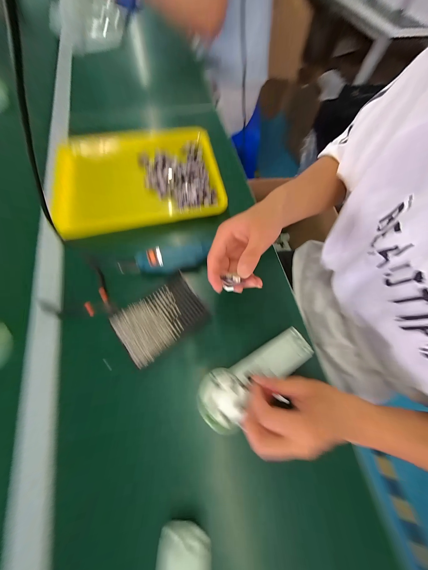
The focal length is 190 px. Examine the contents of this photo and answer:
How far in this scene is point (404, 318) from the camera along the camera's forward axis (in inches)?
8.87

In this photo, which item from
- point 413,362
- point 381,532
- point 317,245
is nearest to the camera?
point 413,362

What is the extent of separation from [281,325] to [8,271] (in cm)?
61.8

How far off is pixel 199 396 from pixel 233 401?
0.04 meters

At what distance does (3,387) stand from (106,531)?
0.48 m

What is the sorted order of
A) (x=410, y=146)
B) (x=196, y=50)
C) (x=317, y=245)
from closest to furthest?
(x=410, y=146)
(x=317, y=245)
(x=196, y=50)

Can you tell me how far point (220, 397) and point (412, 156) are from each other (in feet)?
1.16

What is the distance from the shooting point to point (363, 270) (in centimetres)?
27.3

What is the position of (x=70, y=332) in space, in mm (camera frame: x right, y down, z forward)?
(-241, 80, 316)

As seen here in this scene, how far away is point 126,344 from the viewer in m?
0.27

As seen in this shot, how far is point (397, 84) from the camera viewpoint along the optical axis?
0.23 m

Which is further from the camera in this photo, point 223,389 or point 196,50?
point 196,50

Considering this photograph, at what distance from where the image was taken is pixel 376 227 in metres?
0.27

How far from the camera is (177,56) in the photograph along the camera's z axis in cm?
67.2

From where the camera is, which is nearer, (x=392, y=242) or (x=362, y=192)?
(x=392, y=242)

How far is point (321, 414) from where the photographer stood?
0.716 feet

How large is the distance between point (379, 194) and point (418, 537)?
4.935 feet

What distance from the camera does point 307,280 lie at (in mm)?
439

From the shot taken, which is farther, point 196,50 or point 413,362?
point 196,50

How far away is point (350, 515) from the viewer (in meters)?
0.92

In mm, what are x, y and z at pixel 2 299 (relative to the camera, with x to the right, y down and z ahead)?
(-472, 32, 419)

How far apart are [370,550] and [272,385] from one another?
127.1cm

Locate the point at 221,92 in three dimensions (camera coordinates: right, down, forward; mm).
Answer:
(27, -734, 716)
